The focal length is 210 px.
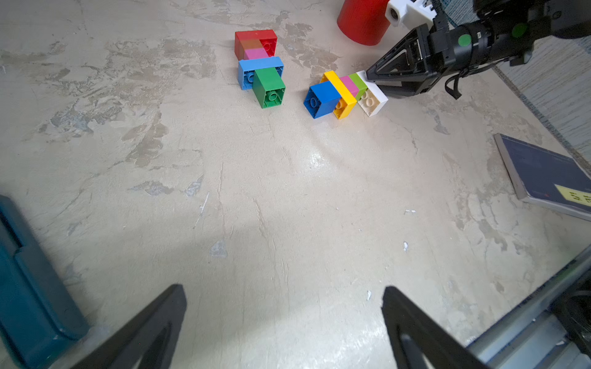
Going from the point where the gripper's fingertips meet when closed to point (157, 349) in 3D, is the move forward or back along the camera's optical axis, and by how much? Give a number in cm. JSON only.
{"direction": "back", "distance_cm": 1.7}

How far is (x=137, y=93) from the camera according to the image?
26.4 centimetres

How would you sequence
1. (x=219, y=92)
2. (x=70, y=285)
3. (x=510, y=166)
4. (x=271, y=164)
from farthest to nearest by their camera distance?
1. (x=510, y=166)
2. (x=219, y=92)
3. (x=271, y=164)
4. (x=70, y=285)

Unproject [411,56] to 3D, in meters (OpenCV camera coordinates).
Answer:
(0.184, -0.169, 0.304)

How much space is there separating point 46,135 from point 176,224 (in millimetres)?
167

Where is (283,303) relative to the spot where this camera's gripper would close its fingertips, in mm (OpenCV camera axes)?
(-3, 64, 106)

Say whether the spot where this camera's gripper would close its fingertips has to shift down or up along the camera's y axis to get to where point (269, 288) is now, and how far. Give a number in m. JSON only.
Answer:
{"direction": "down", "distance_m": 0.051}

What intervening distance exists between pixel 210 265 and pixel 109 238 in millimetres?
95

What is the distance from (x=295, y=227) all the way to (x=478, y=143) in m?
0.390

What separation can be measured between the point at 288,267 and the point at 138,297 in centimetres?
13.5

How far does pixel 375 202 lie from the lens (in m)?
0.274

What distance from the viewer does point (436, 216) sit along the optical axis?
11.34 inches

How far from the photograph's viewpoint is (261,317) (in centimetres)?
19.3

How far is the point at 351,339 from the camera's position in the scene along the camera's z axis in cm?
20.1

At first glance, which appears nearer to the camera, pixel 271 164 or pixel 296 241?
pixel 296 241

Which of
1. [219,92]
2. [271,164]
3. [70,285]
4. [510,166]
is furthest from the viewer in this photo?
[510,166]

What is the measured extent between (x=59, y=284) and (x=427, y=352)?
24.8 centimetres

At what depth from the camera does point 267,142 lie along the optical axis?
0.902 ft

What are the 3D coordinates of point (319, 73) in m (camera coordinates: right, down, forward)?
(0.056, -0.170, 0.356)

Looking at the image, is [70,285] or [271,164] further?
[271,164]

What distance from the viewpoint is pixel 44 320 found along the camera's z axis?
140 mm

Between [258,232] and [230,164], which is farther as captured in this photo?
[230,164]

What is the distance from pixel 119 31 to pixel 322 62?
31.7cm

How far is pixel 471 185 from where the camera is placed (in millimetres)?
329

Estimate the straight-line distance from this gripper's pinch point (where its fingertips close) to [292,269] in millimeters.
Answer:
127

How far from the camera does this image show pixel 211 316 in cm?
18.5

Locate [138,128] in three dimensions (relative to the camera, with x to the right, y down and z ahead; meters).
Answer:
(-0.174, -0.055, 0.244)
